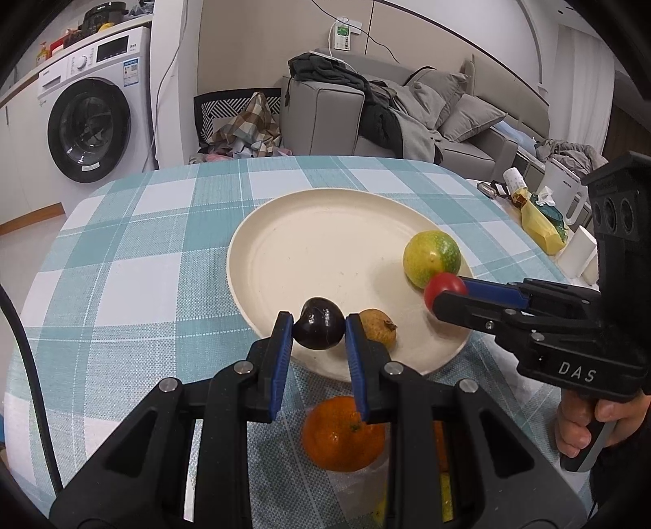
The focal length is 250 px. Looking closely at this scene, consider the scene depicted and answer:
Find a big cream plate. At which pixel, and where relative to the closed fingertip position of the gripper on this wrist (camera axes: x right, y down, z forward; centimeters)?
(285, 260), offset (-2.6, -3.0, 6.8)

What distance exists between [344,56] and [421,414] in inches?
60.08

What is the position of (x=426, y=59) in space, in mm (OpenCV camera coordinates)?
(726, -1316, 1167)

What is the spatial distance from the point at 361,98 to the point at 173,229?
2.595 feet

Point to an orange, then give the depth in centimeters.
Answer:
[342, 436], 8.8 centimeters

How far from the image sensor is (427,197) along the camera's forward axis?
1.083ft

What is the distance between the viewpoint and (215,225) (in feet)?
0.756

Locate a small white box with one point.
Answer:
[582, 248]

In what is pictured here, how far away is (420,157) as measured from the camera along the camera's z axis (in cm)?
91.7

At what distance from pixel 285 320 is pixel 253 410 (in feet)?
0.162

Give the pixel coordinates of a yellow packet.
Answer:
(541,228)

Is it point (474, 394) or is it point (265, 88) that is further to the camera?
point (265, 88)

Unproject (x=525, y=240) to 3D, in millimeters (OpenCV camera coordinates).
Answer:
(331, -23, 296)

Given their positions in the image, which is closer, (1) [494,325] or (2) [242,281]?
(1) [494,325]

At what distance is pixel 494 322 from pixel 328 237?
156 millimetres

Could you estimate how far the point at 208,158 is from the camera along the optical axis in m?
1.087

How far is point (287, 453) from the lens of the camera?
0.102 m

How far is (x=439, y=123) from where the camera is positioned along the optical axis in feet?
3.545

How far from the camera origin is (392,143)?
879 millimetres

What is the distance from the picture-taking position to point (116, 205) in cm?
23.9

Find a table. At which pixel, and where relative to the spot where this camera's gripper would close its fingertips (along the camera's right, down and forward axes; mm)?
[122, 252], offset (-190, -37, 56)

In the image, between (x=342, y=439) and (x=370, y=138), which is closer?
(x=342, y=439)
